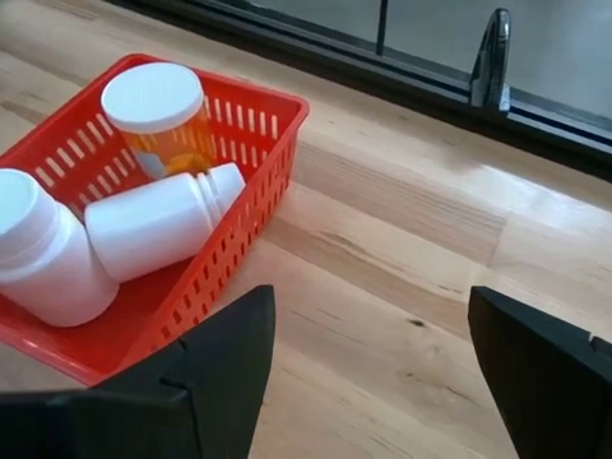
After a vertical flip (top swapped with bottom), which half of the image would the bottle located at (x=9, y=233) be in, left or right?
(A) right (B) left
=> B
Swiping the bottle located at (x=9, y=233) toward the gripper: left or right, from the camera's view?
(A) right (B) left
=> A
